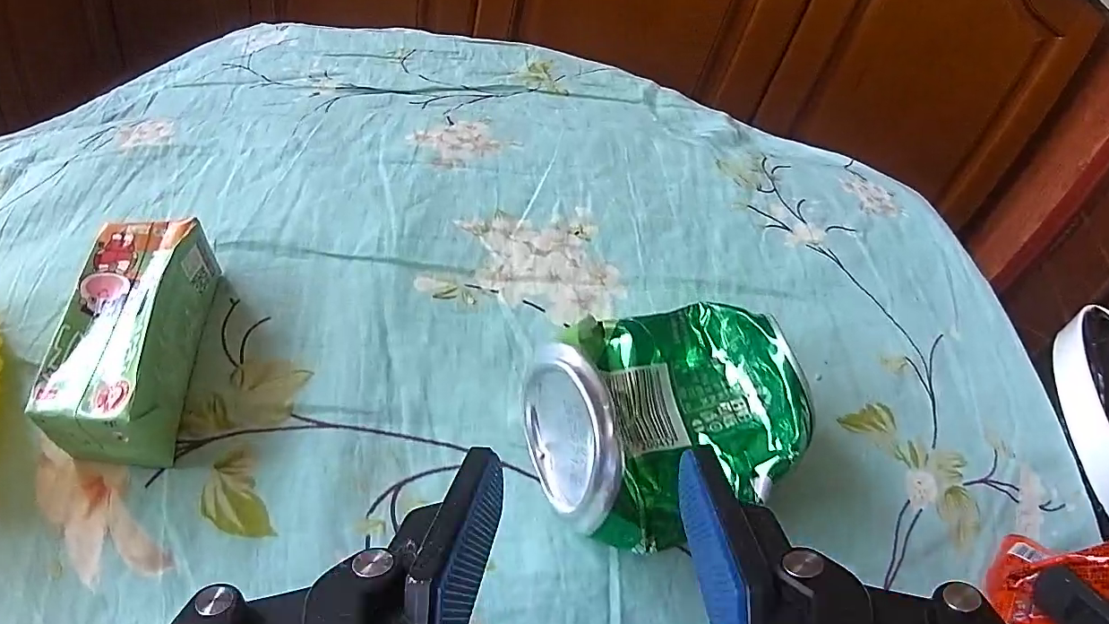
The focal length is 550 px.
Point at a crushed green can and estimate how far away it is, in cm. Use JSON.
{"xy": [589, 442], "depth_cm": 14.0}
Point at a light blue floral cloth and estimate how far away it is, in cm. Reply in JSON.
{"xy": [410, 207], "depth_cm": 22.5}
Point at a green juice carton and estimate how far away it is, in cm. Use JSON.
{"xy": [111, 381], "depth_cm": 11.9}
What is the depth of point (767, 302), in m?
0.242
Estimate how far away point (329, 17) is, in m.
0.763
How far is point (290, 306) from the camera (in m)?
0.184
